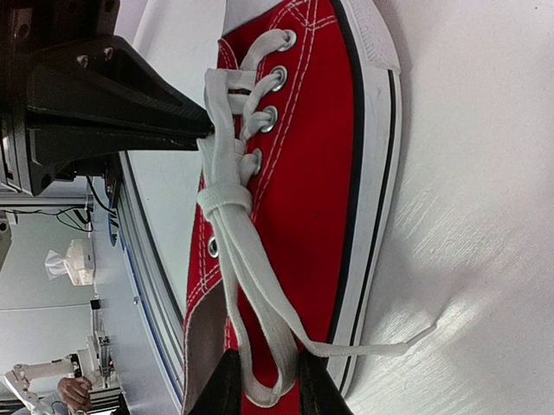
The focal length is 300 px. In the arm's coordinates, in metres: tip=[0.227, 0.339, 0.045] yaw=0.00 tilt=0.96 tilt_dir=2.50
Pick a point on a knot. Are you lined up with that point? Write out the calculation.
Knot: pixel (218, 194)
Where the gripper would land, going straight down: (277, 357)
Gap right in the picture ~ -0.009 m
Gap up in the picture ~ 0.056 m
Picture right, in the arm's axes = (cos(yaw), sin(yaw)) = (cos(0.00), sin(0.00)) = (1.000, 0.000)
Picture up, in the arm's axes = (-sin(yaw), cos(yaw)) = (0.000, 1.000)
Move = gap right * picture right + gap up * picture up = -0.009 * (1.000, 0.000) + 0.056 * (0.000, 1.000) = (-0.009, 0.056) m
Target = tip + move = (0.227, 0.339) + (-0.009, 0.056) = (0.218, 0.395) m
Length of the move = sqrt((-0.009)**2 + 0.056**2) = 0.057 m
Lined up (within 0.02 m)? 0.057 >= 0.02, so no
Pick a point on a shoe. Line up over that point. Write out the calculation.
Shoe: pixel (299, 153)
Where the gripper would land, going straight down: (277, 357)
Gap right in the picture ~ 0.008 m
Gap up in the picture ~ 0.069 m
Picture right, in the arm's axes = (cos(yaw), sin(yaw)) = (cos(0.00), sin(0.00)) = (1.000, 0.000)
Picture up, in the arm's axes = (-sin(yaw), cos(yaw)) = (0.000, 1.000)
Move = gap right * picture right + gap up * picture up = 0.008 * (1.000, 0.000) + 0.069 * (0.000, 1.000) = (0.008, 0.069) m
Target = tip + move = (0.227, 0.339) + (0.008, 0.069) = (0.235, 0.408) m
Length of the move = sqrt(0.008**2 + 0.069**2) = 0.069 m
Lined up before moving (within 0.02 m)? 0.069 >= 0.02, so no
